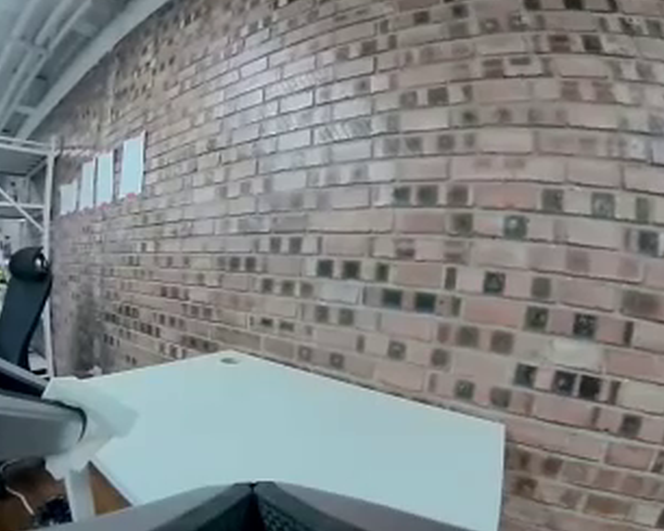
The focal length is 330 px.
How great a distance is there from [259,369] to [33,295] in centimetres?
119.6

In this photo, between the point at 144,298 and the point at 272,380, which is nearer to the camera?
the point at 272,380

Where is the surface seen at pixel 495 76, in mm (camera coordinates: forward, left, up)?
(707, -382, 431)

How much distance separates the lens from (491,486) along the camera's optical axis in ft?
1.316

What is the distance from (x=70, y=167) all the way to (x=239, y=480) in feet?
7.787

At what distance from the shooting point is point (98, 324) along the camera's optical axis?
1.473 meters

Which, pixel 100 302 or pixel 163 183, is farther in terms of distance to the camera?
pixel 100 302

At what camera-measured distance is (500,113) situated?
2.307 feet

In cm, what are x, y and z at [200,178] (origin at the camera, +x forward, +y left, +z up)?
(111.9, 46.0, 32.7)

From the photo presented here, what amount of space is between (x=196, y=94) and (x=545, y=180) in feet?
3.889

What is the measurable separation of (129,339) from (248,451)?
1213mm

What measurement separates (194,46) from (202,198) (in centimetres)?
70.5

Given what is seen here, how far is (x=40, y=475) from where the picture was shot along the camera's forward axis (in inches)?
37.26

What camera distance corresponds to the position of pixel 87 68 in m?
1.787

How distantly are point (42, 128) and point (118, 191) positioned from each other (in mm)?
2044

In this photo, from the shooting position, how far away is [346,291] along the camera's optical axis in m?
0.842

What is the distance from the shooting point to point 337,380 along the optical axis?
32.67 inches

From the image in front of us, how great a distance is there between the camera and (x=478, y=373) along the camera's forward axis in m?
0.685

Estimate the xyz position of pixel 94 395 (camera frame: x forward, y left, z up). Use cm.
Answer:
(14.1, 13.1, -7.0)

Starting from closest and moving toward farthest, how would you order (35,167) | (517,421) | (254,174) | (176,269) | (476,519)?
(476,519), (517,421), (254,174), (176,269), (35,167)

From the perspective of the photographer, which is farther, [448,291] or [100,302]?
[100,302]

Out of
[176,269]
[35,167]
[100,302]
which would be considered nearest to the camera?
[176,269]

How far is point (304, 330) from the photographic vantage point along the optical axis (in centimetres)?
88.8
